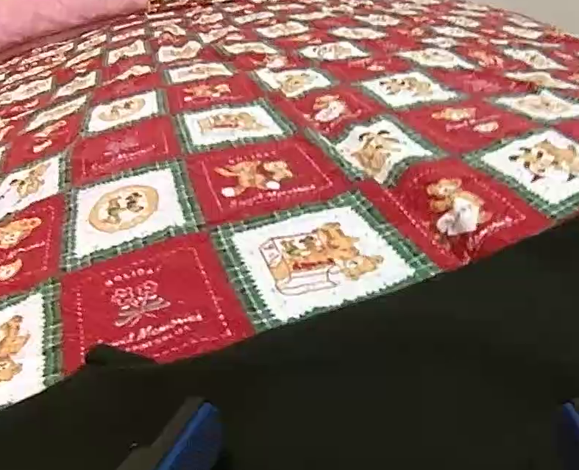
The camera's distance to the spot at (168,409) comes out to 12.8 cm.
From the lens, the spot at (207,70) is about 51.4 cm away.
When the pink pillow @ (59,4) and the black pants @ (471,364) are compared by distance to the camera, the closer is the black pants.
